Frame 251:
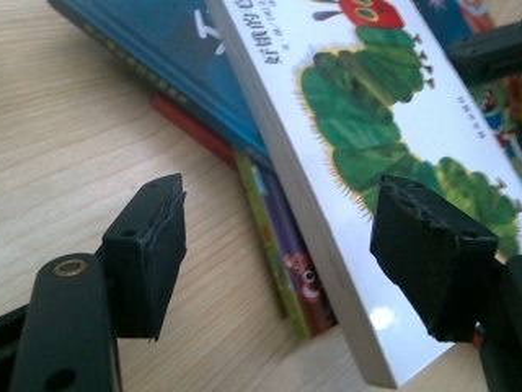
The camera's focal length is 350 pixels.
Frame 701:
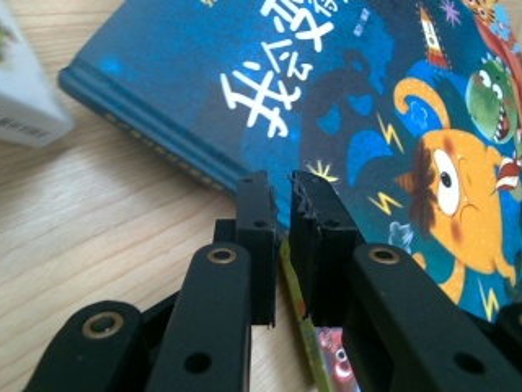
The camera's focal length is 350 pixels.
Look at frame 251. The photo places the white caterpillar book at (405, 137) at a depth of 16.4 cm.
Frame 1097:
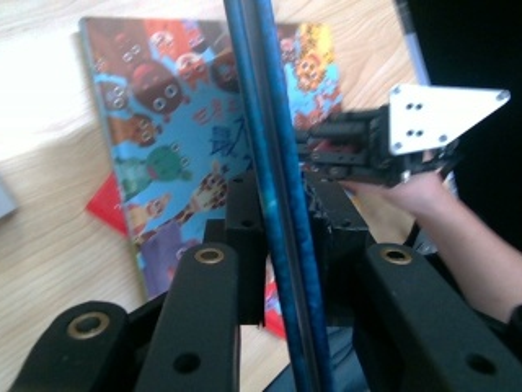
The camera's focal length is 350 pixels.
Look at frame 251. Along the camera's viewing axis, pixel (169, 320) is 13.2 cm out.
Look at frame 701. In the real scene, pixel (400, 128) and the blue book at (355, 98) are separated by 3.0 cm, point to point.
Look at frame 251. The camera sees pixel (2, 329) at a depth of 6.1 cm.
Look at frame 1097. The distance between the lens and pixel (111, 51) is 26.9 cm.
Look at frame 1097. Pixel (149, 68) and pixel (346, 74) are 26.7 cm apart.
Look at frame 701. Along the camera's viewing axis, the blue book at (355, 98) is 17.1 cm out.
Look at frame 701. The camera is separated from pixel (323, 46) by 17.2 cm.
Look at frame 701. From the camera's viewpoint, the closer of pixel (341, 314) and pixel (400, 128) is pixel (341, 314).
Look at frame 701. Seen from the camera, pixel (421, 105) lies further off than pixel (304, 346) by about 3.8 cm.
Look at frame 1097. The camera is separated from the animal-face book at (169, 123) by 29.5 cm.
